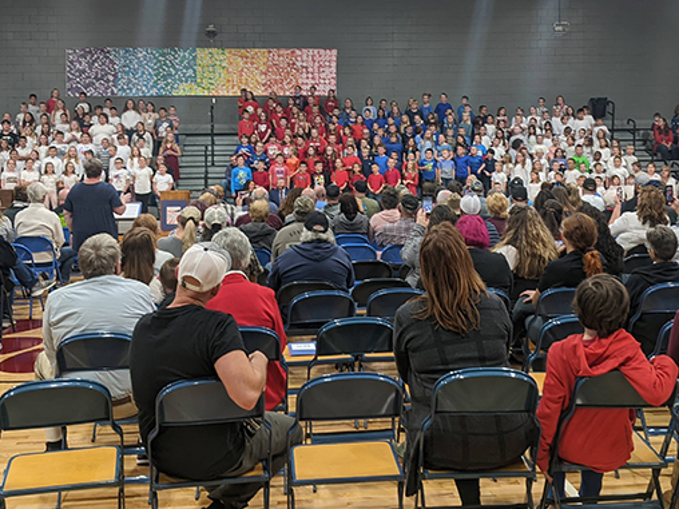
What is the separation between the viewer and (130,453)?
3.26 m

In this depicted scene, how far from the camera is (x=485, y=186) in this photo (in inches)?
597

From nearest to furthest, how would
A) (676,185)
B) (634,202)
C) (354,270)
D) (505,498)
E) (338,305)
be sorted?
1. (505,498)
2. (338,305)
3. (354,270)
4. (634,202)
5. (676,185)

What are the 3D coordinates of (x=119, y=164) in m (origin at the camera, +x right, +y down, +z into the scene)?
(-3.94, -1.61, 13.52)

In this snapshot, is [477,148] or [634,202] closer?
[634,202]

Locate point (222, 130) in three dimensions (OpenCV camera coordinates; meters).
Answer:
(-2.67, -2.85, 17.12)

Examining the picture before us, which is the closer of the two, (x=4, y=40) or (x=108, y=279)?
(x=108, y=279)

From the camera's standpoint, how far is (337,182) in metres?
14.1

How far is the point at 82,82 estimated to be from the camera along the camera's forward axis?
16748mm

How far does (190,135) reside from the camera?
16.8m

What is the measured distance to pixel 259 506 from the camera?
11.0 feet

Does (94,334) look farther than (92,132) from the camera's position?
No

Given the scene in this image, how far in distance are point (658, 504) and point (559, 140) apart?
13710 mm

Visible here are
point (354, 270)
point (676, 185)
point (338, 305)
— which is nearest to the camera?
point (338, 305)

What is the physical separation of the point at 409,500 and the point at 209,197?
14.2 feet

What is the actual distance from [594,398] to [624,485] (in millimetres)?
961

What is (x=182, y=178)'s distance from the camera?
15582 mm

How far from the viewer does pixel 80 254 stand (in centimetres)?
377

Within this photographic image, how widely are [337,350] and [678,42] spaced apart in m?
17.0

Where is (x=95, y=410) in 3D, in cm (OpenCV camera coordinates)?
(-91, 58, 284)

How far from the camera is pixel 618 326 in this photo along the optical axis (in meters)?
2.69

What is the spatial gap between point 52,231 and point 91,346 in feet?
15.0

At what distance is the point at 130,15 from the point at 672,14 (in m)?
12.7
